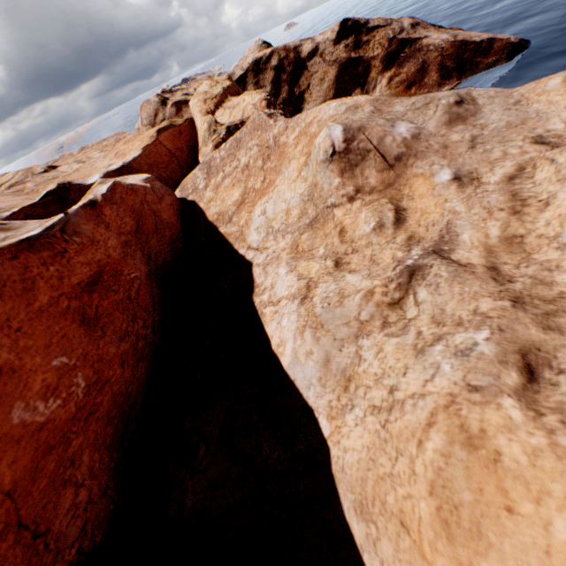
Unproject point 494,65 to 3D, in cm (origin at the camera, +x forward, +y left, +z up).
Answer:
(3312, -2479, 2541)

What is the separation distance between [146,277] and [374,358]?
39.2ft

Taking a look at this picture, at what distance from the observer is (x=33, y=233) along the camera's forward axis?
901cm

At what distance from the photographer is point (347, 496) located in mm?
7559

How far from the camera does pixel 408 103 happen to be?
46.9 ft

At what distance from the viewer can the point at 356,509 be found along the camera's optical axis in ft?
24.0

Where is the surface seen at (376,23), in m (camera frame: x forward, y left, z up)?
(35.16, -11.59, 32.24)

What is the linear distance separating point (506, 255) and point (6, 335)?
14.6 meters

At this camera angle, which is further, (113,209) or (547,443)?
(113,209)

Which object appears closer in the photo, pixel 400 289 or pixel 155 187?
pixel 400 289

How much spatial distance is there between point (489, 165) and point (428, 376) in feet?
28.9

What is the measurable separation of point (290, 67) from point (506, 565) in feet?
157

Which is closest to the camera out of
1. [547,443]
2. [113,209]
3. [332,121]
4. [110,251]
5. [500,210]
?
[547,443]

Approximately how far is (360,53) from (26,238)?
4249 cm

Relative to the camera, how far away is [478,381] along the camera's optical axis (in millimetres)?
6637

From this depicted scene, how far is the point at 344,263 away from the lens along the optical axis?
1193 centimetres

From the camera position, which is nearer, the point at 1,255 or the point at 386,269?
the point at 1,255

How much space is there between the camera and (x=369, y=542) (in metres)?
6.96

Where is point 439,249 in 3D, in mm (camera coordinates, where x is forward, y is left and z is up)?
(9844, -5460, 1154)

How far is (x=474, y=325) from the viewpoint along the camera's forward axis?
25.0ft

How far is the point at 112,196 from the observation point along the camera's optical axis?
45.4 feet

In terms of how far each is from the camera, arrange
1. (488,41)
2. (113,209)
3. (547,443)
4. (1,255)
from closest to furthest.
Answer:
1. (547,443)
2. (1,255)
3. (113,209)
4. (488,41)

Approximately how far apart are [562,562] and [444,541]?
1882 mm
